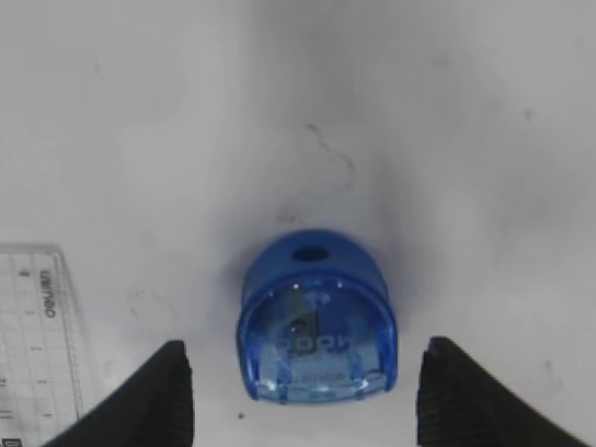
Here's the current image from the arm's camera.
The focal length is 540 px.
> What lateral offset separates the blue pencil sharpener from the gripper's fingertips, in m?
right: 0.003 m
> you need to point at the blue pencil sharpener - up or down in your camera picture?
up
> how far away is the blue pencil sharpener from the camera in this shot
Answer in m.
0.113 m
